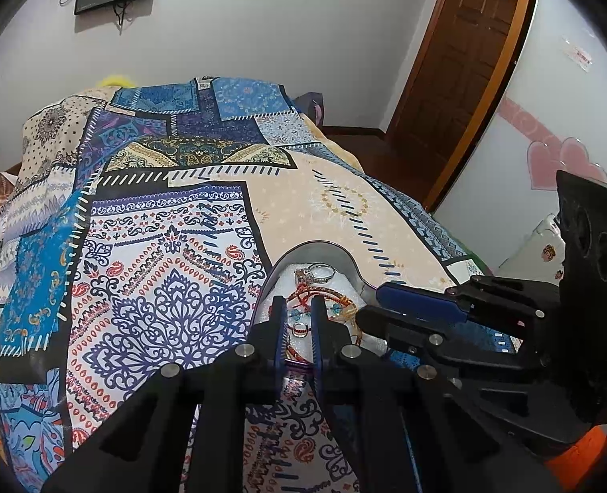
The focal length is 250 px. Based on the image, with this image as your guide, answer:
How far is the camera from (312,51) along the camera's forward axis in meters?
1.161

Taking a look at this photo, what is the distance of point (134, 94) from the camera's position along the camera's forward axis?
1.484 ft

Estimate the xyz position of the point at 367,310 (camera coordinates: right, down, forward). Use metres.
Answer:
(0.035, 0.035, 0.127)

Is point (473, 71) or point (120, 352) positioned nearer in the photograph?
point (120, 352)

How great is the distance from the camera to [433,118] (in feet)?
4.847

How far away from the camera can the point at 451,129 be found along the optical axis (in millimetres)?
1368

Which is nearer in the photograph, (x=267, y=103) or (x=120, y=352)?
(x=120, y=352)

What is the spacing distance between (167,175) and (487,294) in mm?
301

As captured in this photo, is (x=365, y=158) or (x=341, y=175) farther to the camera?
(x=365, y=158)

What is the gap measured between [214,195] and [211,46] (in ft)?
4.073

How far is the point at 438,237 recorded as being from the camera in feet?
0.886

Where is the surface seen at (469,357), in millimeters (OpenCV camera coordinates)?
(72, 48, 80)

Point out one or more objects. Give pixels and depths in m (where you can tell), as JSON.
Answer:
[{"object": "silver stone ring", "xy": [319, 272]}, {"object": "heart-shaped purple tin", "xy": [353, 268], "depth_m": 0.179}, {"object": "small silver ring", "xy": [298, 328]}]

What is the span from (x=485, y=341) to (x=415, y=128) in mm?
1951

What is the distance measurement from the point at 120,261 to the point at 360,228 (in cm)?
22.9

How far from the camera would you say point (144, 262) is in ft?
0.556

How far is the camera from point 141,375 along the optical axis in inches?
4.43

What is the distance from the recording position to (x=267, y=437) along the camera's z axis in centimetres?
11.1
